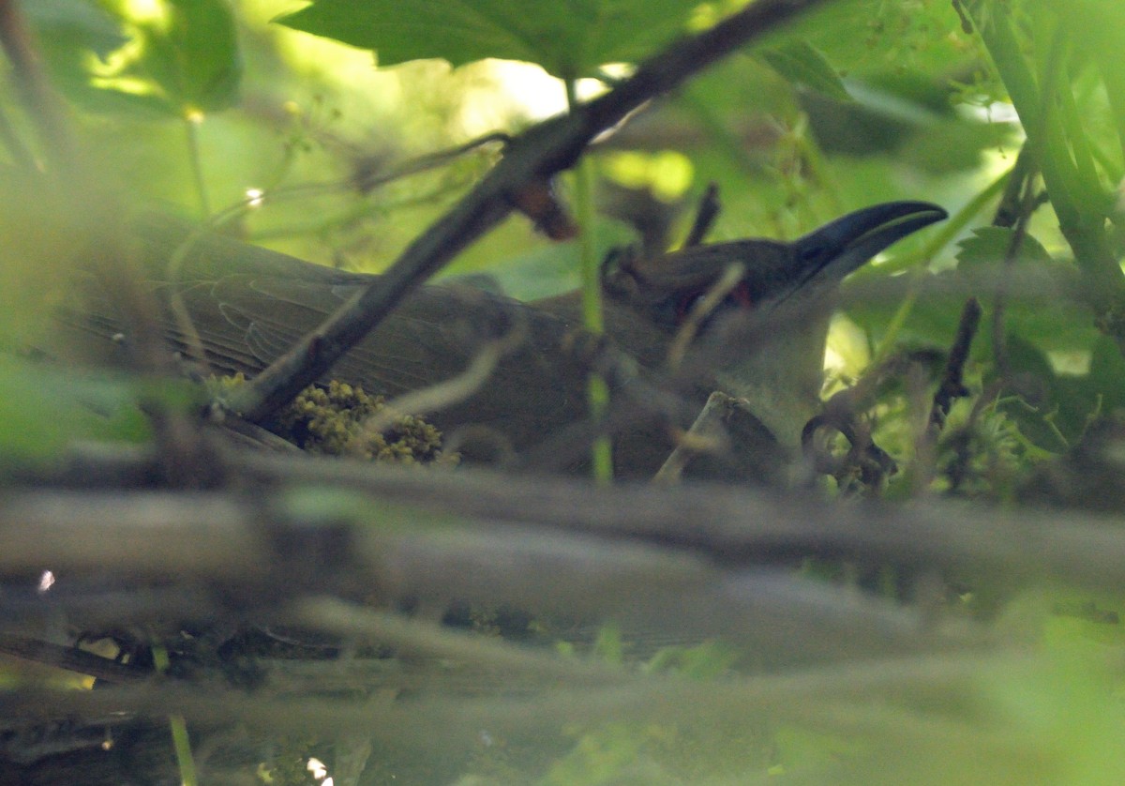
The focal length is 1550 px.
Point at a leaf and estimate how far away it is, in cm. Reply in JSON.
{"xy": [997, 247], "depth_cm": 26.7}
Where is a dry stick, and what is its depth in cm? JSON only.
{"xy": [955, 365], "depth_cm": 26.1}
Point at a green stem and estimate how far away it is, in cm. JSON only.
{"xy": [590, 295], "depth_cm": 24.4}
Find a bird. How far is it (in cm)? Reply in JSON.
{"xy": [546, 330], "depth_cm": 35.4}
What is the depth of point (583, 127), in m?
0.203
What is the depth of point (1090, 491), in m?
0.199
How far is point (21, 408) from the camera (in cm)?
17.9
